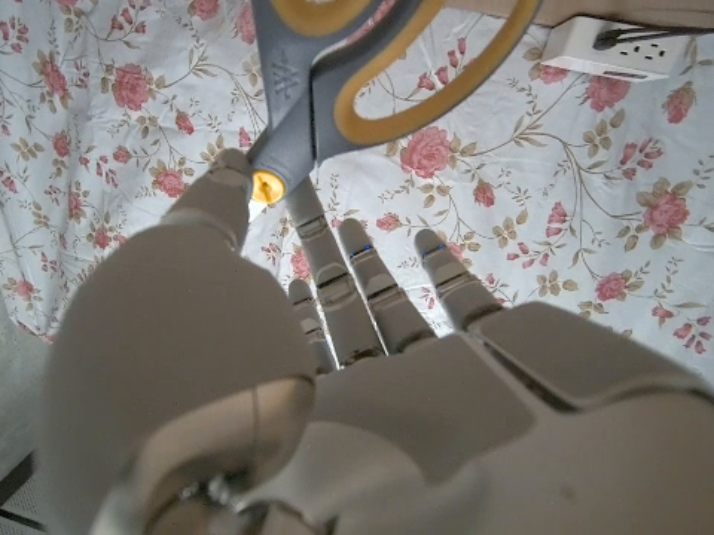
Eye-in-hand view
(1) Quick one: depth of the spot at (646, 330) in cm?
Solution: 66.5 centimeters or so.
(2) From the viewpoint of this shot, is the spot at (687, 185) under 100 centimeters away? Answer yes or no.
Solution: yes
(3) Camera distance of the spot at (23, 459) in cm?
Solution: Roughly 115.9 centimeters.
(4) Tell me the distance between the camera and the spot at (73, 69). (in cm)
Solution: Its depth is about 61.8 centimeters.
